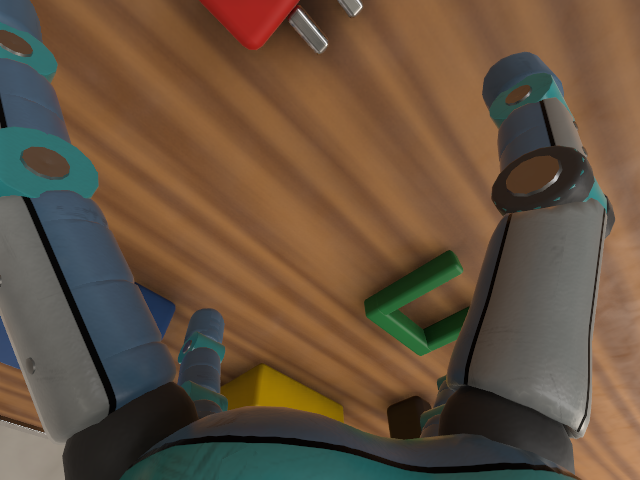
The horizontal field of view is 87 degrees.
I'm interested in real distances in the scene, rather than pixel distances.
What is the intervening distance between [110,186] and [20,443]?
3.35 meters

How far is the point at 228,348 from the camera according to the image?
41.6 cm

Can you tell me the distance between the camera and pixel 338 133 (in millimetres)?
249

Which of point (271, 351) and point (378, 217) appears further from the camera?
point (271, 351)

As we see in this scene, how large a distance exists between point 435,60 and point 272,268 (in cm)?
22.0

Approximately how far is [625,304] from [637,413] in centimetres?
29.0

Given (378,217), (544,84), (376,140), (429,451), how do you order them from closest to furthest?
(429,451), (544,84), (376,140), (378,217)

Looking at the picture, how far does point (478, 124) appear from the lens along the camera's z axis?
0.24 meters

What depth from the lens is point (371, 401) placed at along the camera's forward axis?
1.625ft

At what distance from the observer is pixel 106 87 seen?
0.755 feet

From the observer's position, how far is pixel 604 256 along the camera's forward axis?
0.32m

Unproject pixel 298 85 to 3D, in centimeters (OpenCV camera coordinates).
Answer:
(-1.5, -10.4, 22.8)

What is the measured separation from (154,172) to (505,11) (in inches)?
10.42

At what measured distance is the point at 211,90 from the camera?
0.757 ft

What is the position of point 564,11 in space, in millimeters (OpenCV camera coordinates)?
(146, -136, 202)

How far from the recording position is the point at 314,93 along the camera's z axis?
0.23 metres

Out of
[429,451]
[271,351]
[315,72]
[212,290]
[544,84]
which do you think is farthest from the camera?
[271,351]

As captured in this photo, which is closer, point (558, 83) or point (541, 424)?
point (541, 424)

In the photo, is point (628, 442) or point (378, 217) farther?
point (628, 442)

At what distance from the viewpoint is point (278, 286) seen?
0.35m

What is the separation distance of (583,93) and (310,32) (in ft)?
0.62

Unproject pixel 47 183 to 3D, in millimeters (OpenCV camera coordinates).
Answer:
(-40, -8, 50)

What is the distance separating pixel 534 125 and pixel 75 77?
0.27m
